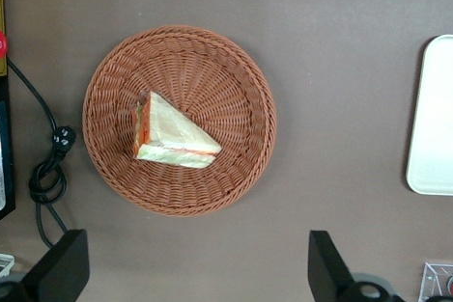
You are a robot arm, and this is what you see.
From one position equally far from both, which of the sandwich or the round reddish-brown wicker basket near (191, 65) would still fit entirely in the frame at a tighter zoom? The sandwich
Which is less likely to get stuck when fed through a small hole, the sandwich or the round reddish-brown wicker basket near (191, 65)? The sandwich
